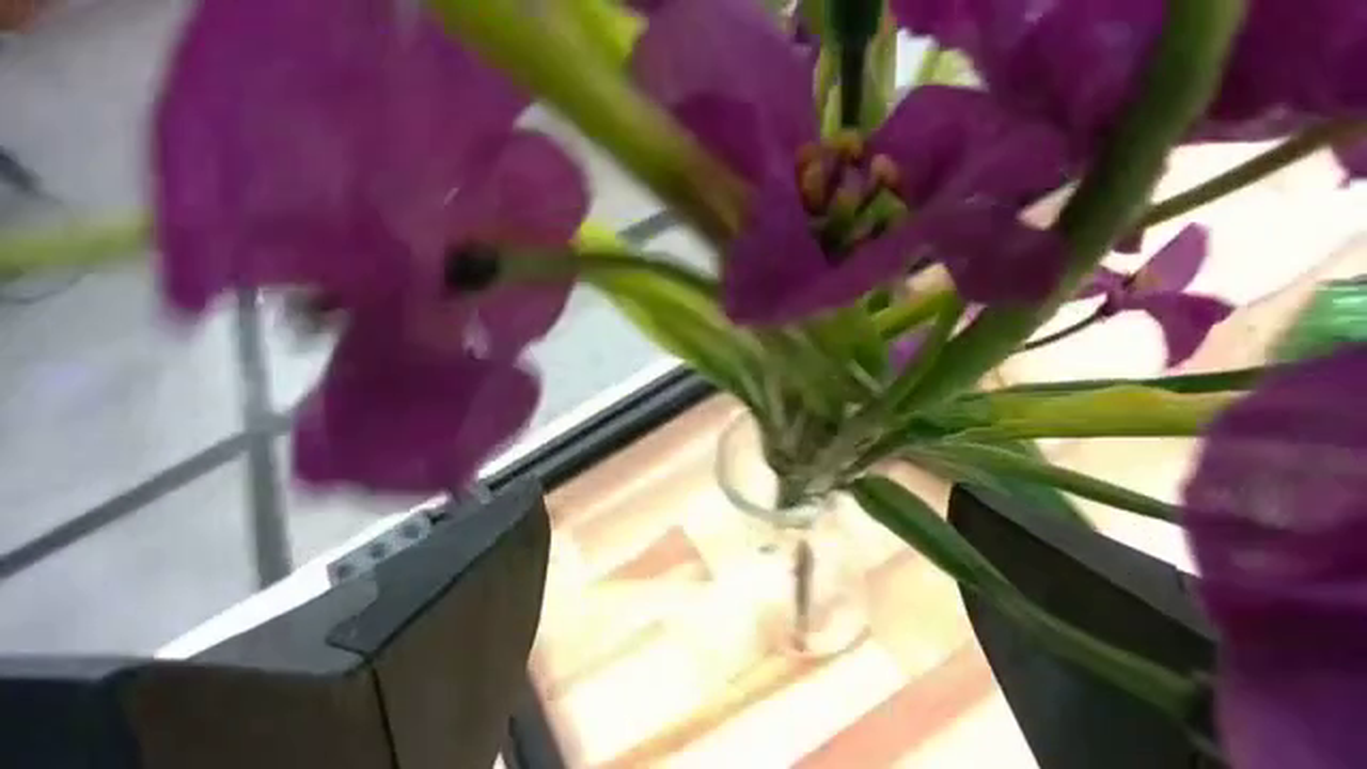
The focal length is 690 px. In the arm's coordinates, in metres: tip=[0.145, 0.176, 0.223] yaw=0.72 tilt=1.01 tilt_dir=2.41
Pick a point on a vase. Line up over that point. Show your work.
Vase: pixel (804, 575)
Where the gripper would land: (818, 765)
Offset right in the image ≈ 0.002 m
Offset up in the image ≈ 0.084 m
Image right, in the arm's axes = (cos(yaw), sin(yaw)) = (cos(0.72), sin(0.72)) = (0.752, 0.659)
Image up, in the arm's axes = (-sin(yaw), cos(yaw)) = (-0.659, 0.752)
Move = offset right × image right + offset up × image up = 0.002 × (0.752, 0.659) + 0.084 × (-0.659, 0.752) = (-0.054, 0.064) m
New position = tip + move = (0.145, 0.176) + (-0.054, 0.064) = (0.091, 0.240) m
Distance to move = √((-0.054)² + 0.064²) = 0.084 m
Lined up before moving (within 0.02 m)? 0.084 ≥ 0.02, so no
